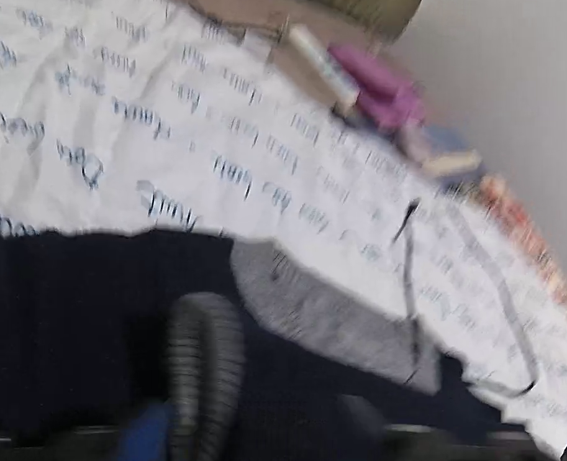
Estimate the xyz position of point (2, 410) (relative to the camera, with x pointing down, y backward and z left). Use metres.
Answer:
(0.059, -0.129, 0.096)

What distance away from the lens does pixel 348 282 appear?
347mm

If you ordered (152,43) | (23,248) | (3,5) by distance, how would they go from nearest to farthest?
(23,248)
(3,5)
(152,43)

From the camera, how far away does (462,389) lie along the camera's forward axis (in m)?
0.367

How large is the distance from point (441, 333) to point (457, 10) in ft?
6.108

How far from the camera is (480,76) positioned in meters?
1.815

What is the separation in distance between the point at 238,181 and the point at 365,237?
0.461ft

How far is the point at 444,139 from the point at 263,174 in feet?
3.528

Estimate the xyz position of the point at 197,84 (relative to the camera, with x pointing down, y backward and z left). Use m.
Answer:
(-0.125, -0.378, 0.071)

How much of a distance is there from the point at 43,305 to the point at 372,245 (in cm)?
30.4

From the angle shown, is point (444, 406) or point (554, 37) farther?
point (554, 37)

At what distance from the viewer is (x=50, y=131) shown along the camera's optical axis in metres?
0.236

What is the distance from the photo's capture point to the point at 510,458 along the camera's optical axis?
0.257 feet

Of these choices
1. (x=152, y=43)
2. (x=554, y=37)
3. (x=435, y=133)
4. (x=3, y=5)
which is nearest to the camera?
(x=3, y=5)

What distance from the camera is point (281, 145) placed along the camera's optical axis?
1.343ft

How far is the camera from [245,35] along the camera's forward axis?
2.259 feet

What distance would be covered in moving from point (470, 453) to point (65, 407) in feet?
0.451

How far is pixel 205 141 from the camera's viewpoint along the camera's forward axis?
33.4 cm

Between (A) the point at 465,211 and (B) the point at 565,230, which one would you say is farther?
(B) the point at 565,230

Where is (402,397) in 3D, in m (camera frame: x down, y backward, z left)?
(0.112, -0.298, -0.083)

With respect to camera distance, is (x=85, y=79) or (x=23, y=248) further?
(x=85, y=79)

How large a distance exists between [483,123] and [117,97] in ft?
6.142

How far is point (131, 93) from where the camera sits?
0.309 metres
